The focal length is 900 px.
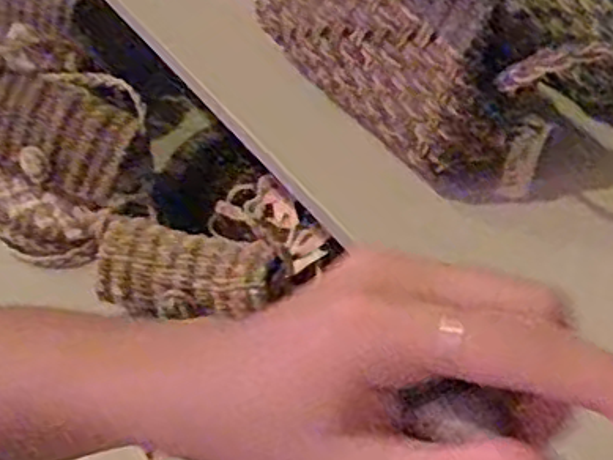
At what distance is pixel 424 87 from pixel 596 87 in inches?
4.65

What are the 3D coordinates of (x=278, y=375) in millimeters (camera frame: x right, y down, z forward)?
(-8, 41, 252)

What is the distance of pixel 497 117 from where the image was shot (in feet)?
1.79

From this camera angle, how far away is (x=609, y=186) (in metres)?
0.58

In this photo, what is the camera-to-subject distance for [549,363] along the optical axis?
0.21 m

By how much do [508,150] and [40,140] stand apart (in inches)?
14.53

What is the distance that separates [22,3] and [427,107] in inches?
18.51

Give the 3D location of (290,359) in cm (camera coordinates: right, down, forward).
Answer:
(-0.4, 3.6, 24.9)

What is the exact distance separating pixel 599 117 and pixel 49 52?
475 millimetres

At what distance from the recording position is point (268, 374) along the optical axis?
254 millimetres

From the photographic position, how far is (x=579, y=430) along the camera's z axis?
519 millimetres

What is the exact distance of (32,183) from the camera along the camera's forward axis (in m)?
0.75

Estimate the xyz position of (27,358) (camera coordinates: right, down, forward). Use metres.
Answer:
(-0.108, 0.050, 0.354)

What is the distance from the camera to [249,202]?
832mm

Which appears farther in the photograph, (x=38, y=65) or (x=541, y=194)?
(x=38, y=65)

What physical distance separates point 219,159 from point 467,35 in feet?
1.28

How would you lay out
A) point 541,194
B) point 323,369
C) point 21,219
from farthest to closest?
point 21,219, point 541,194, point 323,369

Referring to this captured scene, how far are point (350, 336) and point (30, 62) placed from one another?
0.66m

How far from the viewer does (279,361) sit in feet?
0.83

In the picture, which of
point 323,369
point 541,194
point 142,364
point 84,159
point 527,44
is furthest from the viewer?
point 84,159

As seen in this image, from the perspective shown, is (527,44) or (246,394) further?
(527,44)

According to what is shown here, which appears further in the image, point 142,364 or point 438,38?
point 438,38

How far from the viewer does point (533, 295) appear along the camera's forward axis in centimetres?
23.5
